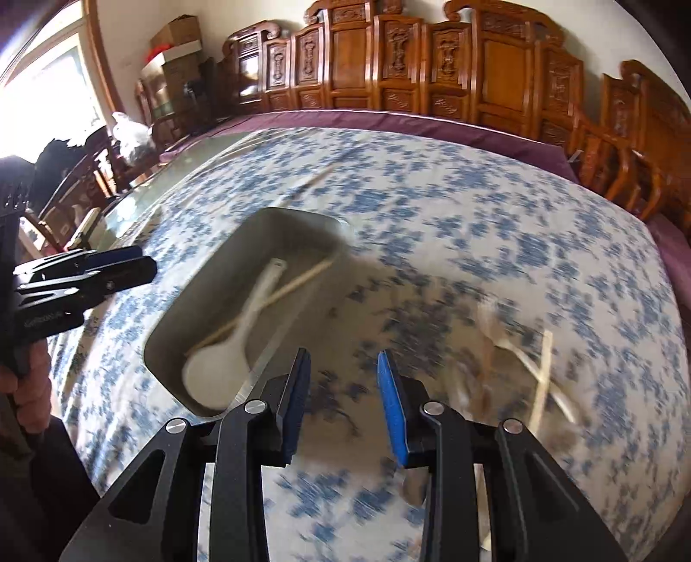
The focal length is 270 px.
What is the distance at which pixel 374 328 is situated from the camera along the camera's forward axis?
0.766 ft

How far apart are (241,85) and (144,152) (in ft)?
2.527

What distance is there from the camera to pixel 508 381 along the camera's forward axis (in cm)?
18.4

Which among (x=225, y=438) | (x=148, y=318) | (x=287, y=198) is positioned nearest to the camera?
(x=225, y=438)

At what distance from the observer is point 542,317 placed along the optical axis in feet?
0.699

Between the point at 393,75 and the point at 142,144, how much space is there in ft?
5.201

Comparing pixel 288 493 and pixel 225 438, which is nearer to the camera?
pixel 225 438

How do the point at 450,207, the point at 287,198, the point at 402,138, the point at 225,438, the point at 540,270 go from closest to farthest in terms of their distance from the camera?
the point at 225,438 < the point at 540,270 < the point at 450,207 < the point at 287,198 < the point at 402,138

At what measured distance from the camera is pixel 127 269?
0.127 m

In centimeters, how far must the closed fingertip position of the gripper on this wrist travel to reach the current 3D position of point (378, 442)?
9.0

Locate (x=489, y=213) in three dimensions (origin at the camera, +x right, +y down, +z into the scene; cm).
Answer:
(19.9, -10.7, 31.3)

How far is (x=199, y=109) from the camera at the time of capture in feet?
3.955

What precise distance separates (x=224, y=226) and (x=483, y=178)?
419mm

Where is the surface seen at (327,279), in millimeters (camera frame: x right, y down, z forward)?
(-13, -10, 216)

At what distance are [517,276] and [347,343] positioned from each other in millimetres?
198

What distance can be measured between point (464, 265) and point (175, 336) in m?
0.304

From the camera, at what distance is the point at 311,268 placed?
28.1 cm

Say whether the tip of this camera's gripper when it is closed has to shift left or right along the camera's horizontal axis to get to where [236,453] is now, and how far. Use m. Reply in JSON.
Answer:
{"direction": "left", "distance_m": 0.029}

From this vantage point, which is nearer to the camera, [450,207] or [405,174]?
[450,207]

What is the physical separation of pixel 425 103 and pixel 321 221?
1046mm

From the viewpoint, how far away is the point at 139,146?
3.819ft

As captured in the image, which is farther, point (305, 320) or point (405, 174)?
point (405, 174)

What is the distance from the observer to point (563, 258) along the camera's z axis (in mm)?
252

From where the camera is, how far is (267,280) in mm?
277

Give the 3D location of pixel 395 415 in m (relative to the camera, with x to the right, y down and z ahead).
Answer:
(0.017, 0.041, 0.081)

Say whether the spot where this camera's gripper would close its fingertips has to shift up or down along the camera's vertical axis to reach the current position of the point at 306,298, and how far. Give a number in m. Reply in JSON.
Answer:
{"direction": "up", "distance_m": 0.031}

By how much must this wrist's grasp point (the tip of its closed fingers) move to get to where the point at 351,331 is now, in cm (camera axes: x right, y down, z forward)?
(0.6, -0.2, 10.6)
